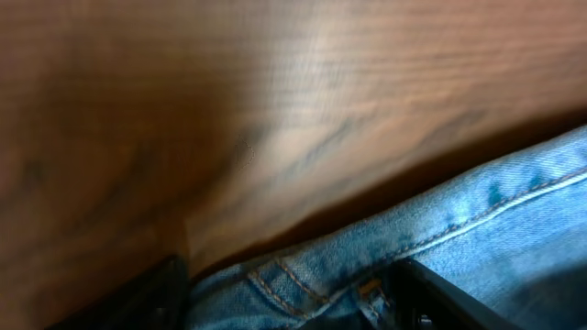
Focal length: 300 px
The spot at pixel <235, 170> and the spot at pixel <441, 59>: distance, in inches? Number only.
3.1
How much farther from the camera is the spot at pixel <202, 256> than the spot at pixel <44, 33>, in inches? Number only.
0.8
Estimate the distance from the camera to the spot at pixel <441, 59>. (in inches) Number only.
3.9
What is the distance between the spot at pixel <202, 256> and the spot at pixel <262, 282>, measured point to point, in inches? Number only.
0.9
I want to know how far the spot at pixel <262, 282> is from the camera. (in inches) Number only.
3.7
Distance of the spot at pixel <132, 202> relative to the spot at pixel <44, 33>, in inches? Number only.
2.0
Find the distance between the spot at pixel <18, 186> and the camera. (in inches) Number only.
3.3
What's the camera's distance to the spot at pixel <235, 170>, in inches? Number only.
3.7
